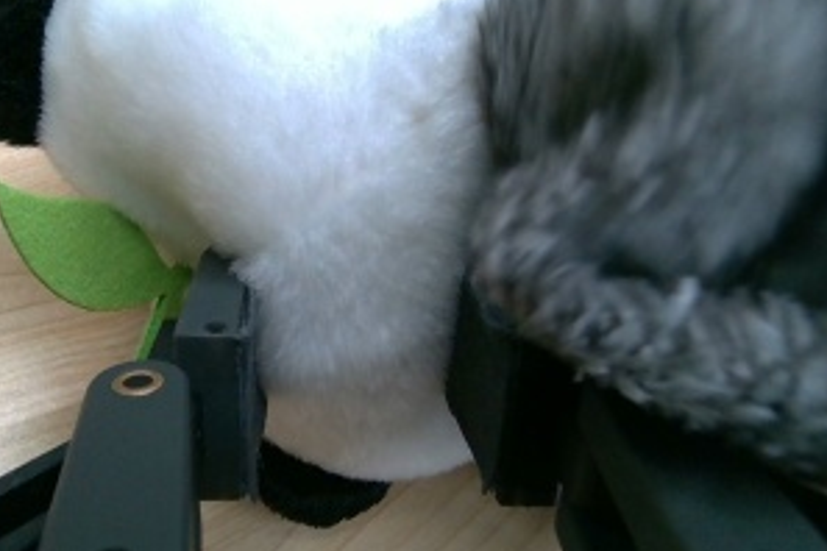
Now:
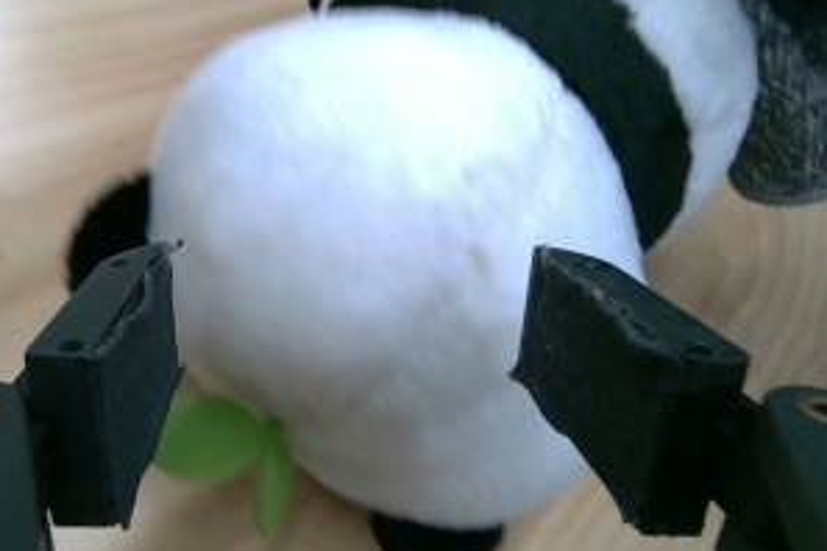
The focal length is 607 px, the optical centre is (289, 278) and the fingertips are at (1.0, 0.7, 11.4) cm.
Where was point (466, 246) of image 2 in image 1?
[414, 89]
